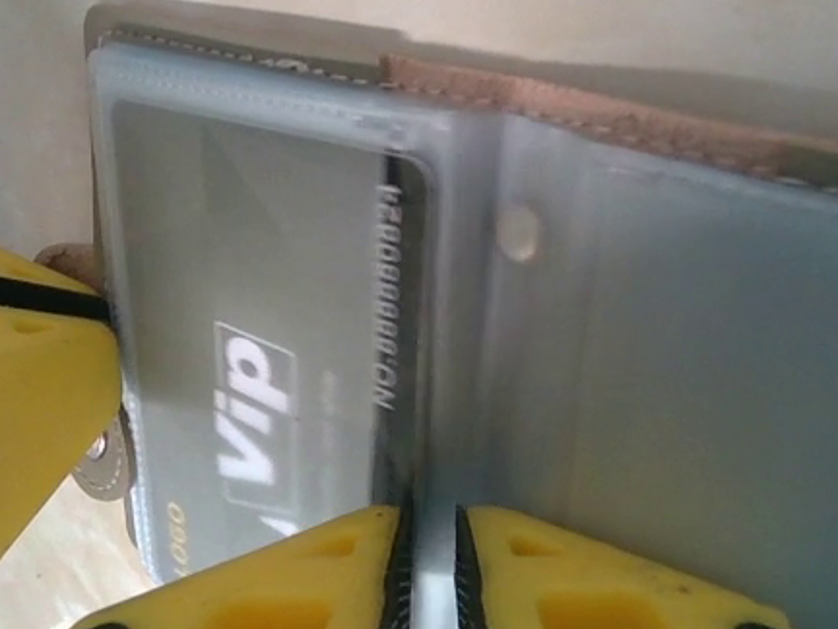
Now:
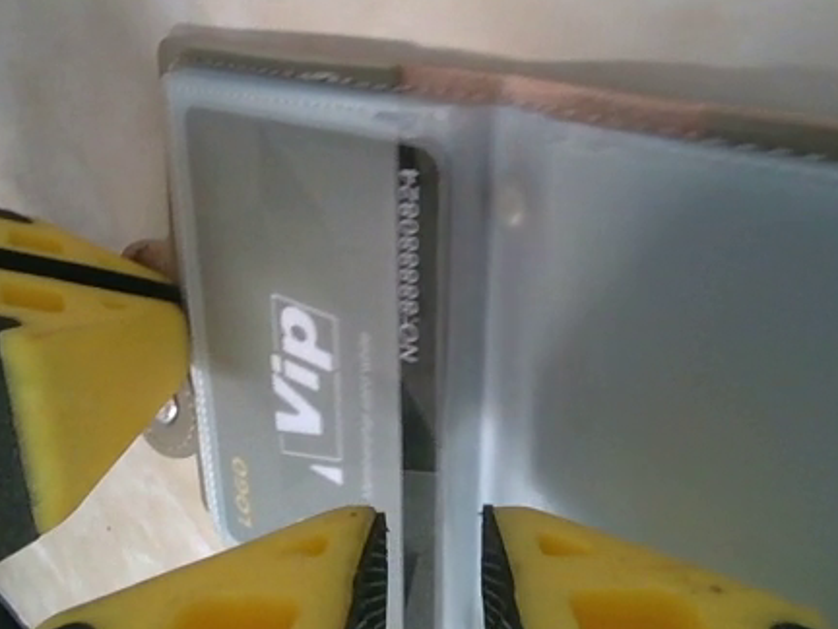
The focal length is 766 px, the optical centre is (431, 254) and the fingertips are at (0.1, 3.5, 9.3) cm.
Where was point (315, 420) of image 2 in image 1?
[265, 467]
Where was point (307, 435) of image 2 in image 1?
[256, 484]
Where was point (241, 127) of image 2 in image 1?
[184, 124]
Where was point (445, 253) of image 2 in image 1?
[432, 286]
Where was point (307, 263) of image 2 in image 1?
[262, 288]
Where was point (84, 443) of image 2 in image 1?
out of view
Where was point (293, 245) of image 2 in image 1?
[246, 267]
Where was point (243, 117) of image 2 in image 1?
[188, 114]
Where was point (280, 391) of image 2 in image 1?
[224, 432]
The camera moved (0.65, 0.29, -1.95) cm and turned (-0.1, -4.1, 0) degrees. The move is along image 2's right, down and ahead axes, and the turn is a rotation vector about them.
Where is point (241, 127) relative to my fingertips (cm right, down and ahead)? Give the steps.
In image 1: (184, 124)
Lens distortion: small
Without the rotation = (184, 124) rotated by (0.1, 4.1, 0) degrees = (243, 125)
Disparity in x = 243 − 241 = 2 px, too small to triangulate
Estimated depth ≈ 11.8 cm
Right of the camera = (x − centre x) × depth ÷ focal length = (241 − 431) × 11.8 ÷ 766 = -2.9 cm
Down from the camera = (y − centre y) × depth ÷ focal length = (127 − 254) × 11.8 ÷ 766 = -2.0 cm
From the fingertips = (right, down, depth) − fingertips = (-2.9, -2.0, 11.8) − (0.1, 3.5, 9.3) = (-3.0, -5.5, 2.5) cm
Between the fingers? no
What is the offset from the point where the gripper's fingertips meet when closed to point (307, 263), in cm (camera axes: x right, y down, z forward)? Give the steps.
In image 1: (262, 288)
Lens distortion: small
Without the rotation = (262, 288) rotated by (0.1, 4.1, 0) degrees = (319, 286)
Disparity in y = 286 − 263 = 23 px
Pixels from centre = 286 − 254 = 32 px
Depth = (focal length × move down − pixels from centre × move ahead) ÷ disparity = (766 × 0.29 − 32 × (-1.95)) ÷ 23 = (222.14 − (-62.4)) ÷ 23 = 284.54 ÷ 23 = 12.4 cm
Right of the camera = (x − centre x) × depth ÷ focal length = (307 − 431) × 12.4 ÷ 766 = -2.0 cm
Down from the camera = (y − centre y) × depth ÷ focal length = (263 − 254) × 12.4 ÷ 766 = 0.1 cm
From the fingertips = (right, down, depth) − fingertips = (-2.0, 0.1, 12.4) − (0.1, 3.5, 9.3) = (-2.1, -3.4, 3.1) cm
Between the fingers? no
